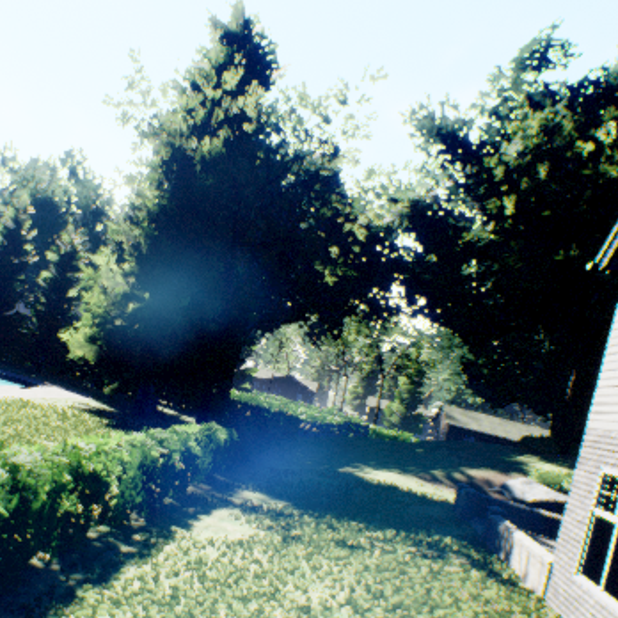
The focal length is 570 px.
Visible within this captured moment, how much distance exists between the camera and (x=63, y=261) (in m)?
44.3

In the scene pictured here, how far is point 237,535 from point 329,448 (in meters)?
32.2

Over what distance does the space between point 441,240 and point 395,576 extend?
4302 cm

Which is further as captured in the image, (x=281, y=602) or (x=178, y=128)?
(x=178, y=128)

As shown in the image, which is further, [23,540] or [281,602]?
[281,602]

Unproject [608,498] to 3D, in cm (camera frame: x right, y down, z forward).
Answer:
(564, 375, 1193)

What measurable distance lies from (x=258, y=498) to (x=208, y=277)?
16.2 meters

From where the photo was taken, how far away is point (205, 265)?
105 ft

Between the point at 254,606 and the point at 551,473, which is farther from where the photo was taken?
the point at 551,473

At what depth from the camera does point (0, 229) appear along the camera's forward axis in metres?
44.7

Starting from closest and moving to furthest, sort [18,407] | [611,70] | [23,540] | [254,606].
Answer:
[23,540], [254,606], [18,407], [611,70]

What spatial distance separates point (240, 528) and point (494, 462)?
1069 inches

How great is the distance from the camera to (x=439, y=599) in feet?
31.4

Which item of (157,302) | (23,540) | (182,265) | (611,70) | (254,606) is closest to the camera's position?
(23,540)

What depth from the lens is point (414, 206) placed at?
1961 inches

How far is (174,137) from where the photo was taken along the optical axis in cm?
2907

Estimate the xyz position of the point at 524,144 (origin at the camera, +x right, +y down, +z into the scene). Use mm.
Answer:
(14651, -11305, 45500)

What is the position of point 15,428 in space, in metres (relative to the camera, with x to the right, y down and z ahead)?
(-10.22, 4.15, 17.95)

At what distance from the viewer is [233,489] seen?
18.7 meters

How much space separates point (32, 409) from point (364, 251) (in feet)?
122

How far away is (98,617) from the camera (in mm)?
6793

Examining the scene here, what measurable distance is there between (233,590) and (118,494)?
331cm

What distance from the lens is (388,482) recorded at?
27315mm
